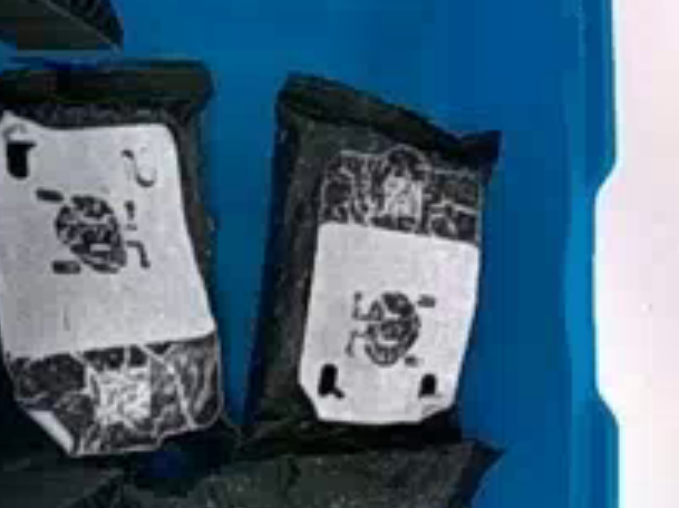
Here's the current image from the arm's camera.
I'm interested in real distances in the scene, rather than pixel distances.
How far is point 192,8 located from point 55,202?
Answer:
about 10.0 centimetres
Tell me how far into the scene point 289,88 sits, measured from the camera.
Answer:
about 23.7 centimetres
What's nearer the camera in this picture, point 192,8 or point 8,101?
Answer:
point 8,101
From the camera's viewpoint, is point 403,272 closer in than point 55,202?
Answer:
no
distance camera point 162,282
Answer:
about 20.4 centimetres
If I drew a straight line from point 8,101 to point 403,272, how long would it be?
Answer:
about 12.3 centimetres
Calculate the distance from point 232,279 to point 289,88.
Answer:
about 7.0 centimetres
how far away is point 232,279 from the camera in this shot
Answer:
about 26.0 centimetres
